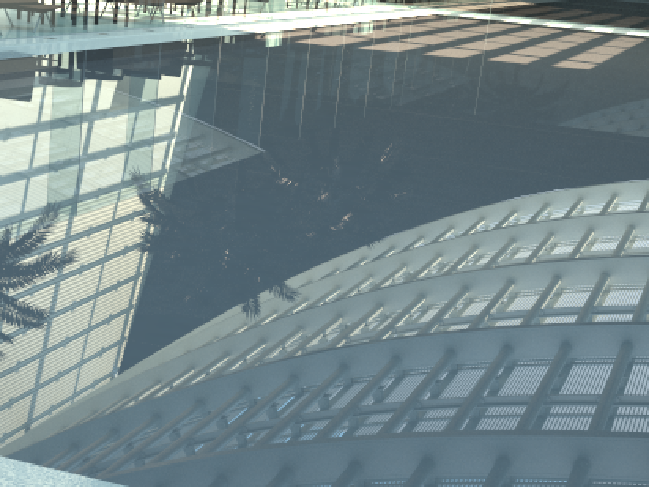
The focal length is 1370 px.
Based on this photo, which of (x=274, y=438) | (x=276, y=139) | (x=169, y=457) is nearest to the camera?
(x=169, y=457)

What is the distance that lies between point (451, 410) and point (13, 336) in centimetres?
180

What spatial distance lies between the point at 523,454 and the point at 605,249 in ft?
13.2

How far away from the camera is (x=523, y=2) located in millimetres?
39570

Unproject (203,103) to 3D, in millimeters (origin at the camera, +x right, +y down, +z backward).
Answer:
(-1217, -1389, -13964)

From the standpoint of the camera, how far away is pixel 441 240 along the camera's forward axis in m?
8.45

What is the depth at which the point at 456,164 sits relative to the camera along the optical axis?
11.6m

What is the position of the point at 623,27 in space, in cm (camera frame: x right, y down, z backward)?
(797, -571, -3894)

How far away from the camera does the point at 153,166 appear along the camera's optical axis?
999cm

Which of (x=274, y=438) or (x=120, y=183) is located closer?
(x=274, y=438)

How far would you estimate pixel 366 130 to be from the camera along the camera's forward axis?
1318 centimetres

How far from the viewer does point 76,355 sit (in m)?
5.40

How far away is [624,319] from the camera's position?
700cm

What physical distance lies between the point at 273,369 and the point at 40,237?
235 centimetres

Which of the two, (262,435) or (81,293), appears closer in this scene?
(262,435)

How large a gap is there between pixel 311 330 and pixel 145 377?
1.12 meters

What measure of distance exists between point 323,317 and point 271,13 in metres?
22.7

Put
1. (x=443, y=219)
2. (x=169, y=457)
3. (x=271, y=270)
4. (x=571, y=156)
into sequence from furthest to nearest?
1. (x=571, y=156)
2. (x=443, y=219)
3. (x=271, y=270)
4. (x=169, y=457)

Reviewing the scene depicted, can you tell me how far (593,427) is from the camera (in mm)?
5256

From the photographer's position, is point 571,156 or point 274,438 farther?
point 571,156

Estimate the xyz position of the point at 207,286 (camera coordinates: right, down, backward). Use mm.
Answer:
(-575, 210, -6730)

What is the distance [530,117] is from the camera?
51.3 feet

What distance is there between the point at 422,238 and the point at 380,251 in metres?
0.56
